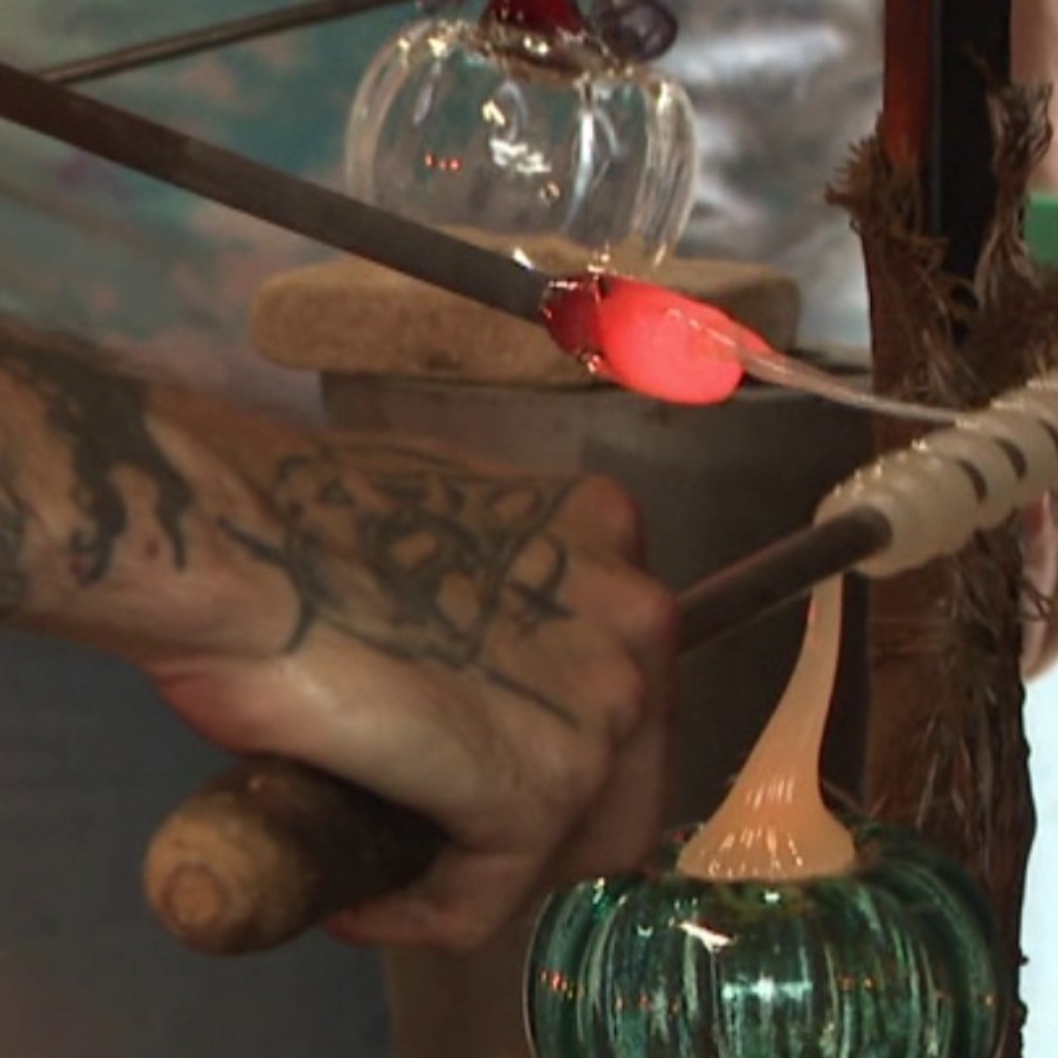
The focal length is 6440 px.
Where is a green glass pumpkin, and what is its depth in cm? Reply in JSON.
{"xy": [772, 1007], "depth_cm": 155.0}
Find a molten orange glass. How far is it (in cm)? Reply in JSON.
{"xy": [652, 336], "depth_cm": 185.5}
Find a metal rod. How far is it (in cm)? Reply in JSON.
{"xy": [857, 533], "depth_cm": 165.1}
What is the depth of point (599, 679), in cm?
187.0
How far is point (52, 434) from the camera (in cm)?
187.4
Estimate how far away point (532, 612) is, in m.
1.882
